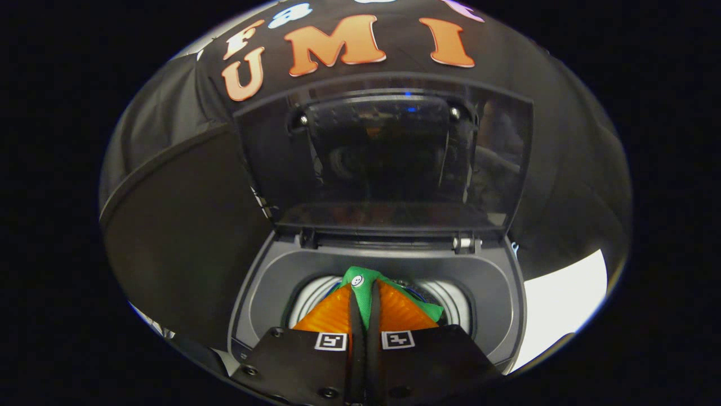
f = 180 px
What's the depth to pixel (214, 224) (inches)?
Answer: 7.9in.
From the camera's point of view, is pixel (244, 218) or pixel (504, 291) farther away?
Answer: Pixel (244, 218) is further.
Is it pixel (258, 97) or pixel (291, 256) that's farther from the camera?
Answer: It's pixel (258, 97).
Guess how far pixel (223, 230) is from the lens. Give it in inches.
Answer: It's roughly 8.5in from the lens.
i need the depth for pixel (286, 87)
Give it in inches.
Answer: Estimated at 20.8in.
